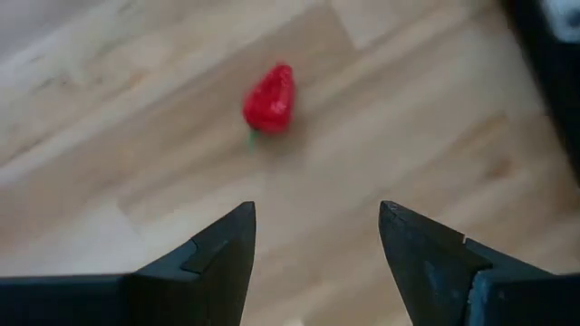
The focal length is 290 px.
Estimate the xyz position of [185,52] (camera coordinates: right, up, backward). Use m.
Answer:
(-0.065, 0.065, -0.171)

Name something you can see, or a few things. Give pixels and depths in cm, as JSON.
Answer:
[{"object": "strawberry", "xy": [271, 100], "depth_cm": 15.8}]

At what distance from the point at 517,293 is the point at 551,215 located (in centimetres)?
20.1

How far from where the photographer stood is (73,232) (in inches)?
7.27

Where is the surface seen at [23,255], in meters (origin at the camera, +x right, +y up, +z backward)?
(-0.174, -0.059, -0.185)

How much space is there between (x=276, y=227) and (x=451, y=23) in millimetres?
165

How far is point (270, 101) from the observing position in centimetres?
15.8

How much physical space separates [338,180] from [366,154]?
0.079 feet

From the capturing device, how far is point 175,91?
0.17 metres

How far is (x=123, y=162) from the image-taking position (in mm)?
179

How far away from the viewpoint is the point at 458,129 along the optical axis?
0.606ft

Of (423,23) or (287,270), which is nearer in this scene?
(423,23)

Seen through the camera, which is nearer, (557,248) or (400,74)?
(400,74)

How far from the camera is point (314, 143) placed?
0.18 metres

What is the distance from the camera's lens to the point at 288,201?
18.7cm

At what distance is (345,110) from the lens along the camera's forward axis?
0.591 ft

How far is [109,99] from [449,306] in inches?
7.65
